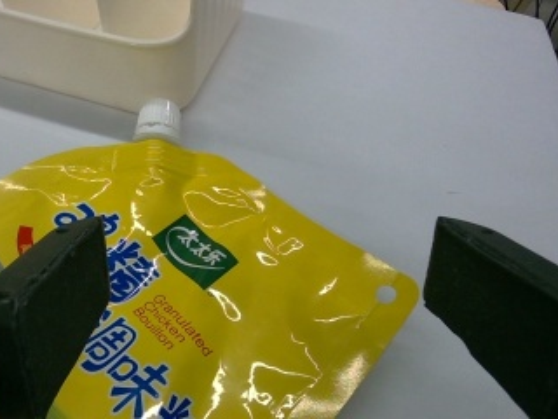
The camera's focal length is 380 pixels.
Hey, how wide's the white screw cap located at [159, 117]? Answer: I'd say 1.9 centimeters.
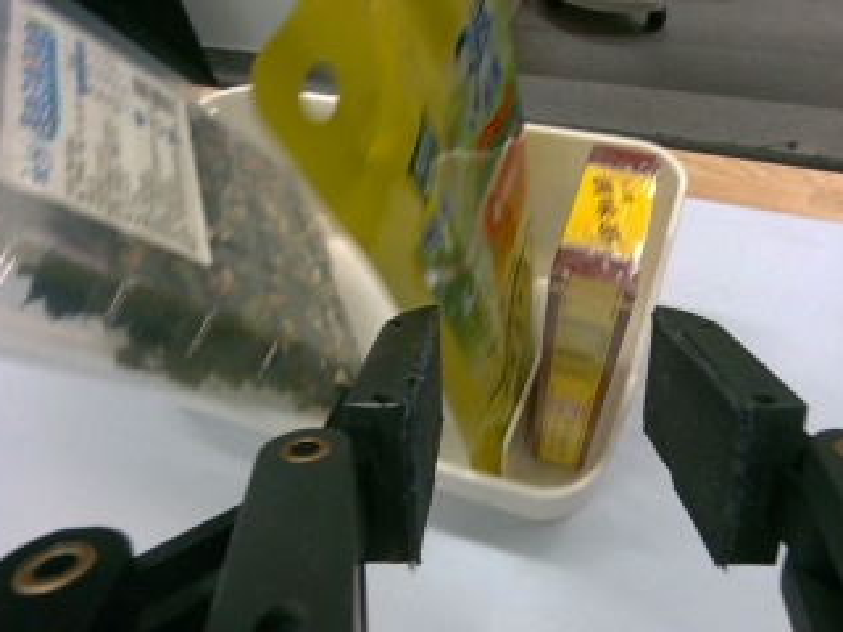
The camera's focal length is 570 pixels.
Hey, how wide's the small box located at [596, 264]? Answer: I'd say 2.3 centimeters.
